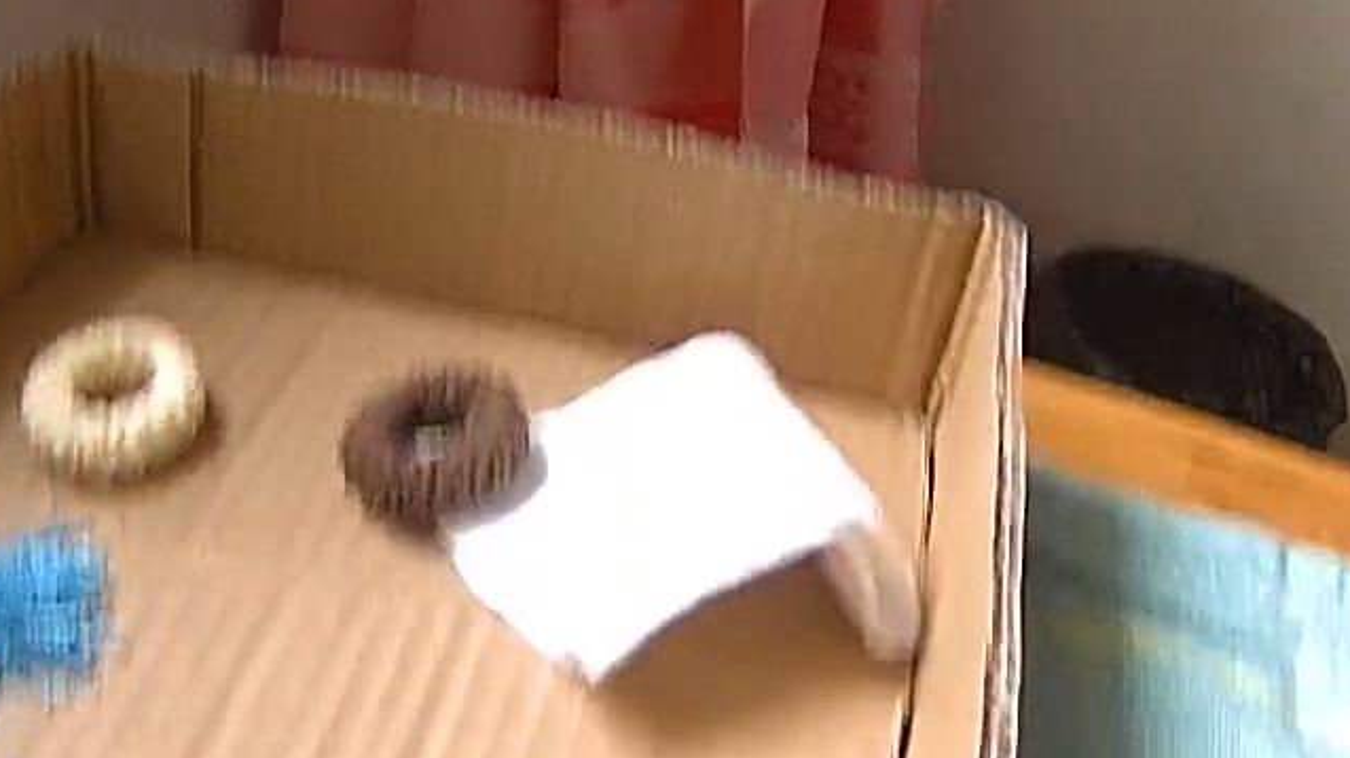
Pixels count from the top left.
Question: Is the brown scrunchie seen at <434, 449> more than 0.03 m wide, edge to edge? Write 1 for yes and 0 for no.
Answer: 1

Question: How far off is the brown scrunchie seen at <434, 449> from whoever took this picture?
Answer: About 0.352 m

